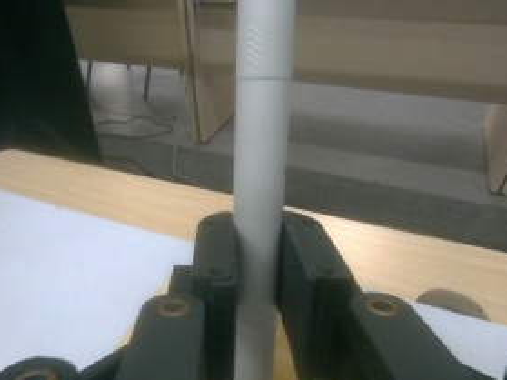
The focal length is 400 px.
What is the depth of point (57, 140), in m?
1.393
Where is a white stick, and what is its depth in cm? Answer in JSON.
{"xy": [255, 22], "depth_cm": 8.1}
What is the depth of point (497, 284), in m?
0.307
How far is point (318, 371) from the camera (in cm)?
7.7
